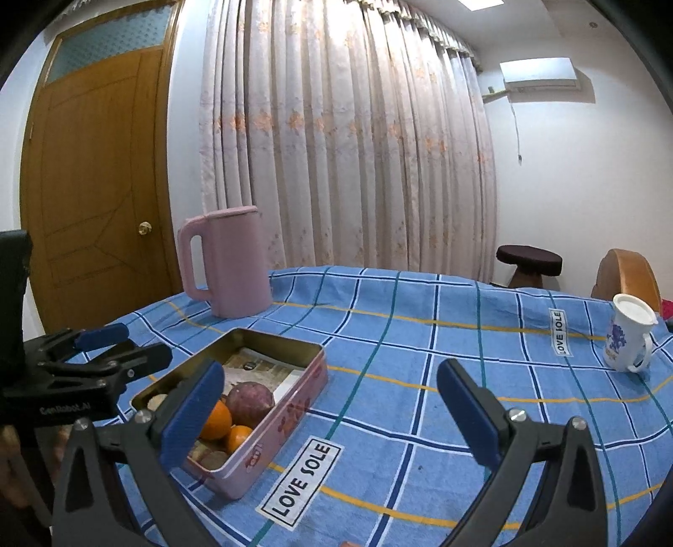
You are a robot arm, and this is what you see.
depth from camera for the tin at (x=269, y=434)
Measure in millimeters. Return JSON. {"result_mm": 194}
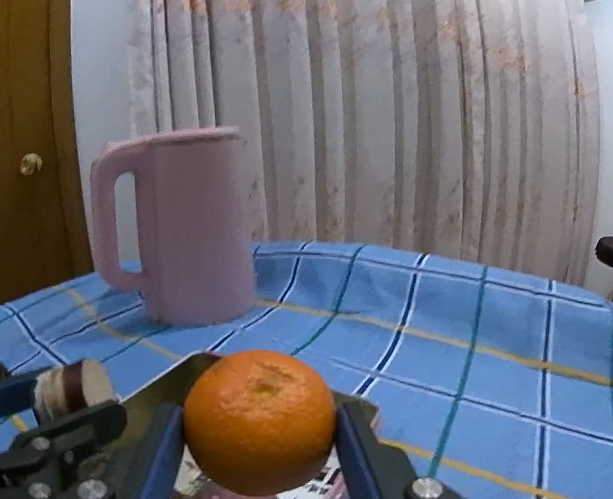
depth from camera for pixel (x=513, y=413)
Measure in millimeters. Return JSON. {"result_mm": 277}
